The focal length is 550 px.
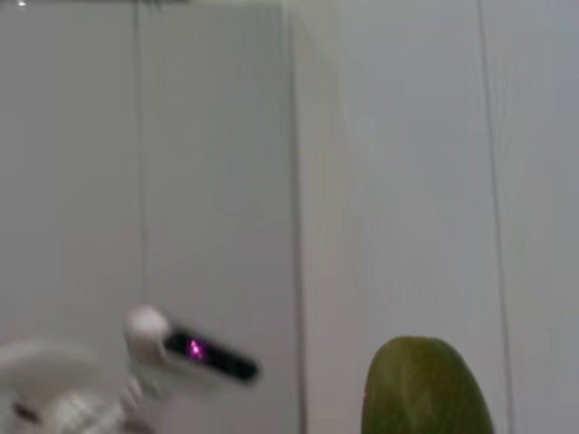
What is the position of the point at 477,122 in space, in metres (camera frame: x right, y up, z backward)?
(0.182, 0.096, -0.553)

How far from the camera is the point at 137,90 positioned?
3.658 feet

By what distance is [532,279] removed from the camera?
496 mm

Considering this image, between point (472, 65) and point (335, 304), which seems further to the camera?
point (335, 304)

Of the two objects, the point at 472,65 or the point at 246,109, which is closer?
the point at 472,65

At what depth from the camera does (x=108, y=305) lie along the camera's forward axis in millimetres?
1092

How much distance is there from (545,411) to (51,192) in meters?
0.939

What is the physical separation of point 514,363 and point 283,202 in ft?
2.265

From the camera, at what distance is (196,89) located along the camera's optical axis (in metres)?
1.135

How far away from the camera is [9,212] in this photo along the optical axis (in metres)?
1.063

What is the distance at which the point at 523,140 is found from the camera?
49.2 centimetres

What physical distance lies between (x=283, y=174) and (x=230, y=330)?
34.4 cm

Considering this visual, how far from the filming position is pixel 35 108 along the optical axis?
3.543ft

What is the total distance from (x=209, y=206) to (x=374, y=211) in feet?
1.471

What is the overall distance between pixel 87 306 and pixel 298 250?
435 mm

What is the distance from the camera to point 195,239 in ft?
3.686

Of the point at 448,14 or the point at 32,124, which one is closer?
the point at 448,14

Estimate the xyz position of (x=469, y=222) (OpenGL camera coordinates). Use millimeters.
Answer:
(182, -5, -577)

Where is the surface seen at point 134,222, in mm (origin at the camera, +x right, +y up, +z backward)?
(-324, -9, -1104)

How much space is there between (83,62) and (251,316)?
2.006ft

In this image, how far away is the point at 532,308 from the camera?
1.639 feet
